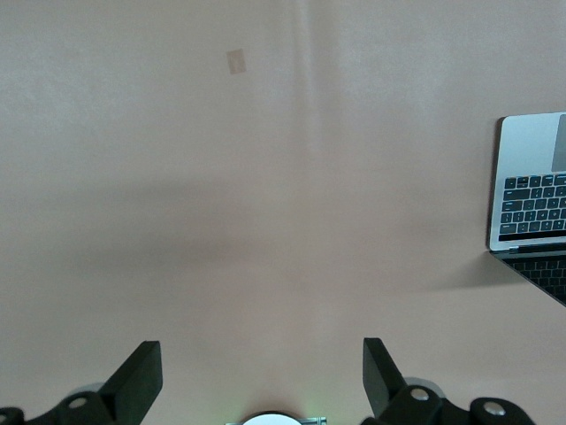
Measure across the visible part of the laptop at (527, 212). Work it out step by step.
True size ~ 23.6 cm
Edge pixels: (527, 115), (527, 278)
Apparent size = 278 - 115 = 163 px
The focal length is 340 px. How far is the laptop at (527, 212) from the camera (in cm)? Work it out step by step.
Depth = focal length * true size / apparent size = 340 * 23.6 / 163 = 49.2 cm
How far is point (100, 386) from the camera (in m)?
0.62
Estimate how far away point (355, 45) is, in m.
0.47
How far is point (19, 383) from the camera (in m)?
0.62
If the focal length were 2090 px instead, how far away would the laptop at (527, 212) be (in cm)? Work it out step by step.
Depth = focal length * true size / apparent size = 2090 * 23.6 / 163 = 302.6 cm
